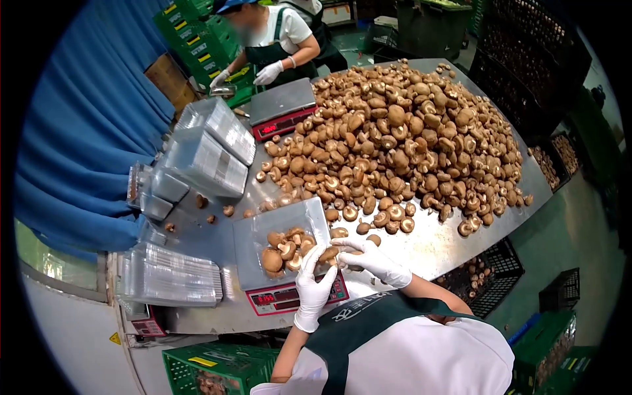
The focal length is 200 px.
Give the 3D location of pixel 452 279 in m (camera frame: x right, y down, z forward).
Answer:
(0.743, 0.442, 0.924)

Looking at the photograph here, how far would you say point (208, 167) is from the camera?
519 mm

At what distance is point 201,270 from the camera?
553 millimetres

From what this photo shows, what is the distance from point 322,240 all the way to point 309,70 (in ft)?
3.054

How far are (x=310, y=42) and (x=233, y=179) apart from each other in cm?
76.7

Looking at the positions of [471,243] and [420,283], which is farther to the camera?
[471,243]

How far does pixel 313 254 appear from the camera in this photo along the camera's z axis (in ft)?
1.252

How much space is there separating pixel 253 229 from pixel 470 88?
1309 mm

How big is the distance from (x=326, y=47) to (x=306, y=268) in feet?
5.493

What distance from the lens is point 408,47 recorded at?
6.712ft

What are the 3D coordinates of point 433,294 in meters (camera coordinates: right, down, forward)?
(0.231, 0.192, 0.345)

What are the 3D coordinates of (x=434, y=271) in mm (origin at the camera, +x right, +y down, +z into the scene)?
(346, 214, 534)

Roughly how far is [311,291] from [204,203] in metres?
0.680

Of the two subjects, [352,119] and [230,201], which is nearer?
[352,119]

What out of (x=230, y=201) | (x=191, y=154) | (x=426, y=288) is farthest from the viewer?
(x=230, y=201)

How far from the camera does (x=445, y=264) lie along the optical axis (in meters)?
0.537

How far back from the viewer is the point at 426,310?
294mm

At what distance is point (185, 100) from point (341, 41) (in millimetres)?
2485

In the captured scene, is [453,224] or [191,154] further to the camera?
[453,224]

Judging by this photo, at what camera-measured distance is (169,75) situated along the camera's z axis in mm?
1120

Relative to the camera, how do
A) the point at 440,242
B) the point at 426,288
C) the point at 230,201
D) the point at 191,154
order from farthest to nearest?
the point at 230,201, the point at 440,242, the point at 191,154, the point at 426,288

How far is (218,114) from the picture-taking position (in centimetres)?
53.2

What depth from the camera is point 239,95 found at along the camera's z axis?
56.00 inches
